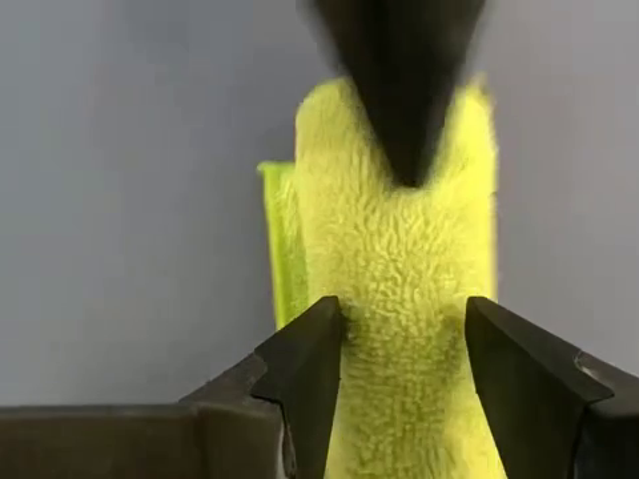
Question: Is the point at column 534, row 43 located more distant from the camera compared to the point at column 350, row 258?
Answer: Yes

Question: Depth estimate for the point at column 224, row 337, please. [inches]
Answer: 5.7

Question: Distance of the point at column 619, row 89 from the lens in inches?
Answer: 7.6

Question: Tell me how far into the scene the point at column 521, row 117 sits, measured from the camera. [inches]
Answer: 7.1

